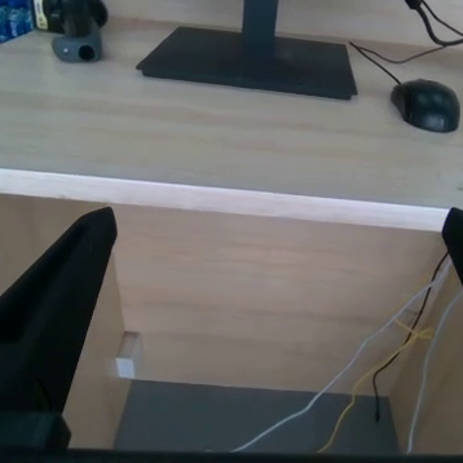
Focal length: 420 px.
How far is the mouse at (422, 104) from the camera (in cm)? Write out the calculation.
True size ≈ 6.3 cm
Edge pixels: (391, 99), (459, 110)
Size in pixels = √((459 − 391)² + (110 − 99)²) = 69 px
Distance from the camera = focal length × true size ÷ size in pixels = 420 × 6.3 ÷ 69 = 38.3 cm
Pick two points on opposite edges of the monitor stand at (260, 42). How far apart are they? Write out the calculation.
True size ≈ 21.3 cm
Edge pixels: (172, 32), (347, 53)
Size in pixels = √((347 − 172)² + (53 − 32)²) = 176 px
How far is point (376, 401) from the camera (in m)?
1.105
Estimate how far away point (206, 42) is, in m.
0.495
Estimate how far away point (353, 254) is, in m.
0.858
